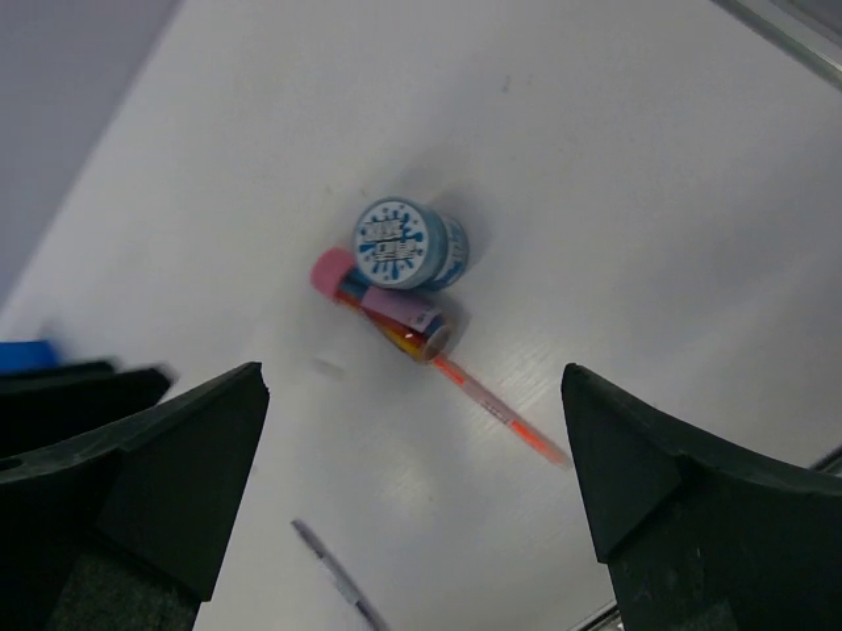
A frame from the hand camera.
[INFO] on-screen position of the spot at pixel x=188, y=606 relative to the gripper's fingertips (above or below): below
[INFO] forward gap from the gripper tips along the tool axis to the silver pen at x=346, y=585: 2.6 cm
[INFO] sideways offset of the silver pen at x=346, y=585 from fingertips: left 7.1 cm
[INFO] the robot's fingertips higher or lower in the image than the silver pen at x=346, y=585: higher
